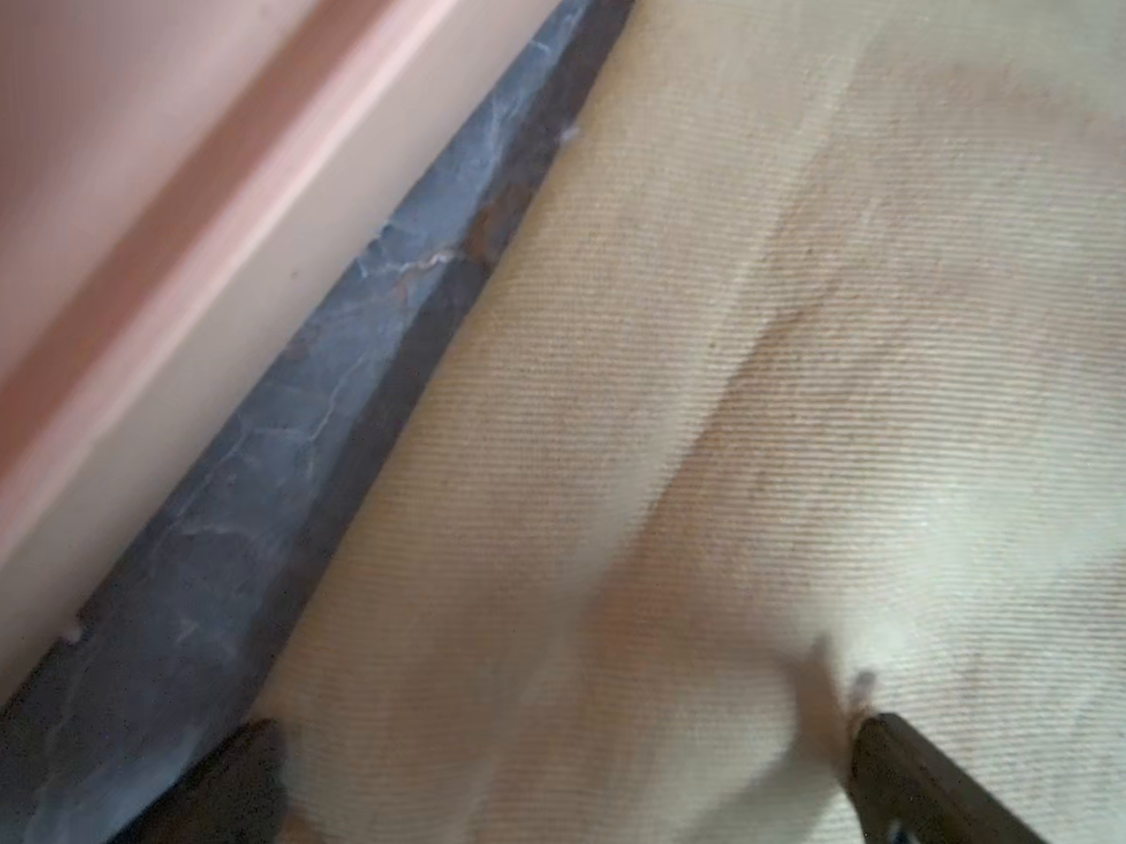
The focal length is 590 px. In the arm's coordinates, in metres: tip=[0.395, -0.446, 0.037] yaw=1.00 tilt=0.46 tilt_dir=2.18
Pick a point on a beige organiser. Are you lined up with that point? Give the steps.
Beige organiser: at (48, 186)
Going straight down, the gripper lands at: (569, 737)
Gap right in the image ≈ -0.072 m
Gap up in the image ≈ 0.080 m
Image right, in the arm's axes = (cos(yaw), sin(yaw)) = (cos(1.00), sin(1.00)) = (0.540, 0.841)
Image up, in the arm's axes = (-sin(yaw), cos(yaw)) = (-0.841, 0.540)
Move = gap right × image right + gap up × image up = -0.072 × (0.540, 0.841) + 0.080 × (-0.841, 0.540) = (-0.106, -0.017) m
New position = tip + move = (0.395, -0.446) + (-0.106, -0.017) = (0.289, -0.463) m
Distance to move = √((-0.106)² + (-0.017)²) = 0.107 m
Lined up (within 0.02 m)? 0.107 ≥ 0.02, so no
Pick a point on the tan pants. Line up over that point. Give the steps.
Tan pants: at (873, 361)
Going straight down, the gripper lands at: (569, 737)
Gap right in the image ≈ 0.051 m
Gap up in the image ≈ 0.057 m
Image right, in the arm's axes = (cos(yaw), sin(yaw)) = (cos(1.00), sin(1.00)) = (0.540, 0.841)
Image up, in the arm's axes = (-sin(yaw), cos(yaw)) = (-0.841, 0.540)
Move = gap right × image right + gap up × image up = 0.051 × (0.540, 0.841) + 0.057 × (-0.841, 0.540) = (-0.020, 0.074) m
New position = tip + move = (0.395, -0.446) + (-0.020, 0.074) = (0.375, -0.372) m
Distance to move = √((-0.020)² + 0.074²) = 0.077 m
Lined up already (within 0.02 m)? 0.077 ≥ 0.02, so no
